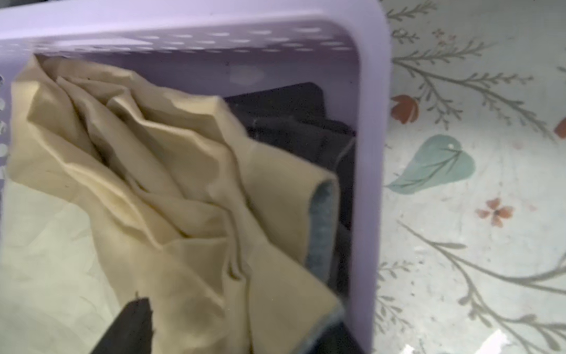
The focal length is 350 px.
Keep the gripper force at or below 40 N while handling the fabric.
<question>Depth reading at the surface at (394, 328)? Answer in a sentence.</question>
<answer>From the viewpoint of this photo, the surface at (394, 328) is 18.4 cm away.</answer>
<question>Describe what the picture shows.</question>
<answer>A purple plastic basket holding crumpled tan cloth and some darker fabric sits on a white surface printed with leaves and flowers, with dark gripper tips at the bottom edge.</answer>
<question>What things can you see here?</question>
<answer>purple basket, tan cloth, dark cloth, white cloth, patterned surface, dark gripper tips</answer>
<question>For this image, determine the depth of the point seen at (168, 191). Answer in a sentence.</question>
<answer>Judging by eye, the point seen at (168, 191) is 13.2 cm from the camera.</answer>
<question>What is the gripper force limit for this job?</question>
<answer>40 N</answer>
